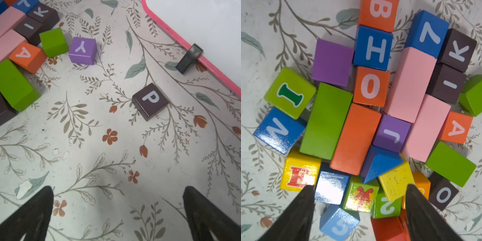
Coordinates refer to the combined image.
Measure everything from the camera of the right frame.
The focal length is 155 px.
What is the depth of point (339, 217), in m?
0.15
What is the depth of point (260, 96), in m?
0.13
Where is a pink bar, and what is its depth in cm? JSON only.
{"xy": [426, 128], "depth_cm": 15.3}
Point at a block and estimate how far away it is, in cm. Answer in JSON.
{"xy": [456, 128], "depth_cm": 15.9}
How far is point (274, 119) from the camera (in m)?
0.12
